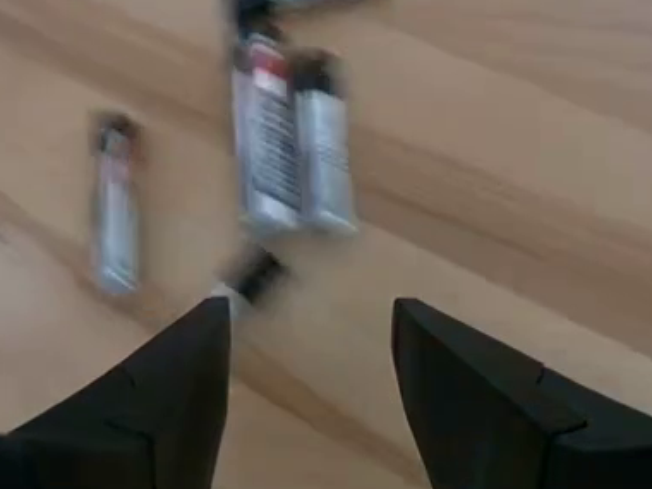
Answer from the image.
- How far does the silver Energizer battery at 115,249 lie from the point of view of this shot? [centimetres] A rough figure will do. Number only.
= 14
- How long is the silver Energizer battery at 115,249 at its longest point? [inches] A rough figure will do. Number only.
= 2
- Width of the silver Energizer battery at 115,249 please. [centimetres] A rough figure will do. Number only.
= 1
